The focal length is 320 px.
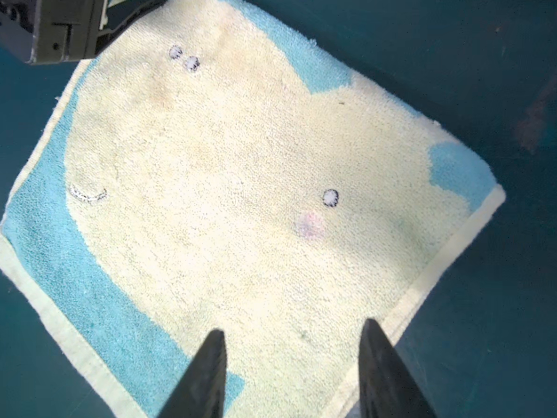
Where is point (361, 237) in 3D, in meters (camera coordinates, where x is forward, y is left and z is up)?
(0.172, -0.044, -0.013)

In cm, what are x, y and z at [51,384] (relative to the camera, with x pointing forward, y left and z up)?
(23.1, 15.6, -11.1)

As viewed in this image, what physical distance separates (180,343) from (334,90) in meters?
0.169

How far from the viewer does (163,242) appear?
0.670 feet

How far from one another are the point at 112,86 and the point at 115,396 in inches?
7.49

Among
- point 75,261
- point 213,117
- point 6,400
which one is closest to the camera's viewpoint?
point 213,117

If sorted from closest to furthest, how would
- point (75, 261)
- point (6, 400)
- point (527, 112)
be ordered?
point (527, 112), point (75, 261), point (6, 400)

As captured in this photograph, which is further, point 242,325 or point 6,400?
point 6,400

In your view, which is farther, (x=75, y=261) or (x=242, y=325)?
(x=75, y=261)

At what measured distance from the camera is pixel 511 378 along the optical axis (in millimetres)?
162

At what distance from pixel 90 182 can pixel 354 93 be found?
7.15 inches

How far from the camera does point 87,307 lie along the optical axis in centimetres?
22.0

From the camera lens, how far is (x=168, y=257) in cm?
20.4

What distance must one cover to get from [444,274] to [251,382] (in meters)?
0.121

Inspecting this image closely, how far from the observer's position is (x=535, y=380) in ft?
0.525

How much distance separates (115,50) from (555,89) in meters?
0.255

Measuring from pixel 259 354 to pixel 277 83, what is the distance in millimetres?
147

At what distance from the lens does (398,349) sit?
0.571 ft

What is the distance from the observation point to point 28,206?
22.9 cm

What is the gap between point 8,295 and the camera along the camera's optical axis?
237 mm

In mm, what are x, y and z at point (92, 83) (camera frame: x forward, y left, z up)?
(210, 129, 82)

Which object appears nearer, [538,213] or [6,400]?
[538,213]

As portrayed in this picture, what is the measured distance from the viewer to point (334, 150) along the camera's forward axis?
0.568 feet
